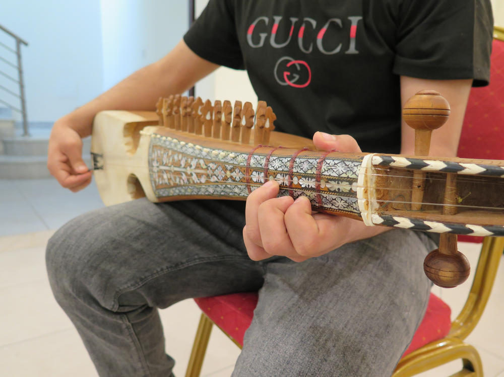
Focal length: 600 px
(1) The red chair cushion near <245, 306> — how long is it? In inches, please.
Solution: Roughly 15.7in at its longest.
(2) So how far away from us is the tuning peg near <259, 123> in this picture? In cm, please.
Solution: Somewhere near 84.5cm.
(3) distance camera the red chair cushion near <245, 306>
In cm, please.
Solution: 95.2cm or so.
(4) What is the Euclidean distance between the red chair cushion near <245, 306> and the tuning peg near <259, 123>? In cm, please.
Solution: 30.1cm or so.
